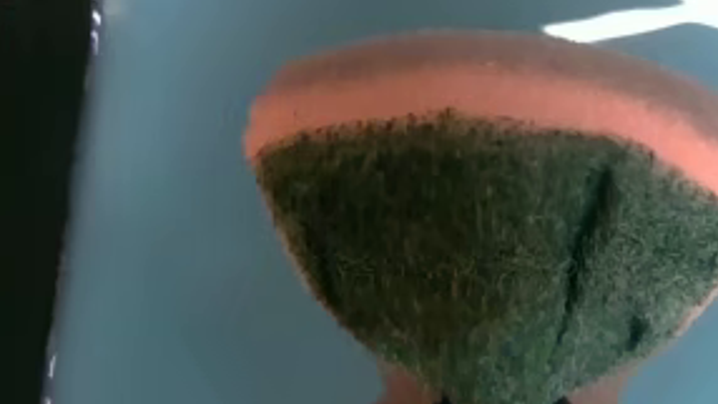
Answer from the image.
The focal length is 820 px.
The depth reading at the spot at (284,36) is nineteen centimetres.
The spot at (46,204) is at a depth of twenty centimetres.
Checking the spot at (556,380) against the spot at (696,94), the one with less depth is the spot at (556,380).
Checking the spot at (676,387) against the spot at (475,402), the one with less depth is the spot at (475,402).
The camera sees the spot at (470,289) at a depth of eight centimetres.
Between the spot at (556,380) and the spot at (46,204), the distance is fifteen centimetres.
